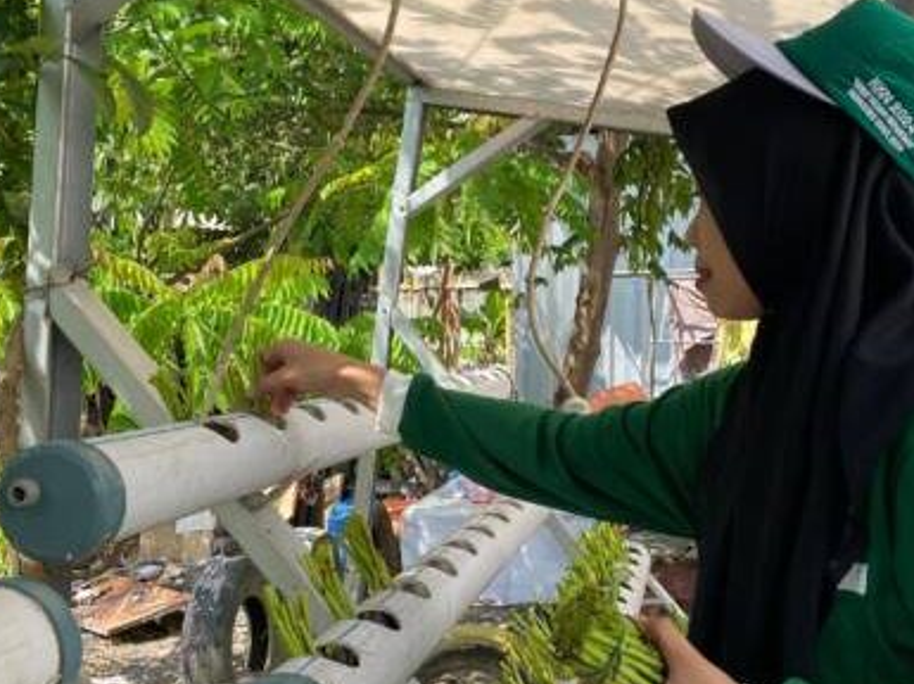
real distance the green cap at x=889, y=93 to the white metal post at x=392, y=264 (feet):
6.6
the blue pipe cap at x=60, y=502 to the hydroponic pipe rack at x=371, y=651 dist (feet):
1.2
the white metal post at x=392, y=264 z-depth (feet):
11.9
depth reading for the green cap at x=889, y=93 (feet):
5.4
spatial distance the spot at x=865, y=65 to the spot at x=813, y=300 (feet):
0.7
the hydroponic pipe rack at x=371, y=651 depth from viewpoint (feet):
6.4
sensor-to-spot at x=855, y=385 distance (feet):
5.2
